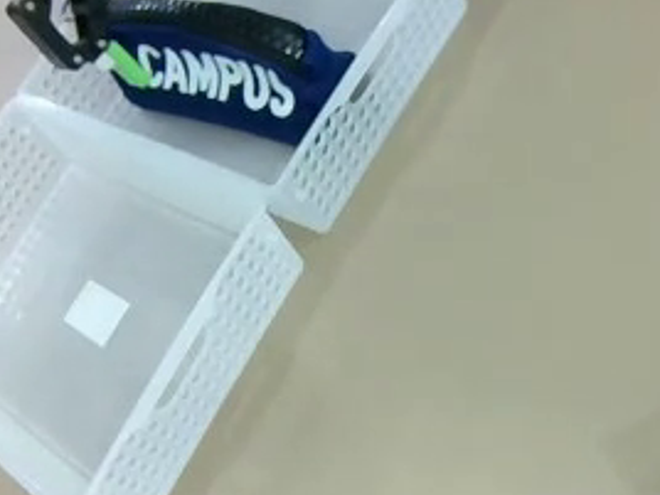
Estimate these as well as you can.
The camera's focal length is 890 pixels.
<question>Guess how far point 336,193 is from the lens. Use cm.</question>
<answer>55.3 centimeters</answer>
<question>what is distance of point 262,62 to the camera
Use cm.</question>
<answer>55.9 centimeters</answer>
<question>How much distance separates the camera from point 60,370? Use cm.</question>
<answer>61.2 centimeters</answer>
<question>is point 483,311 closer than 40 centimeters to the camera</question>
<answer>no</answer>
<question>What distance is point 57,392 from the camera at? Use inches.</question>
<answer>23.7 inches</answer>
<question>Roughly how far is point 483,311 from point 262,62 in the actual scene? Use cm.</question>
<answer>21.1 centimeters</answer>
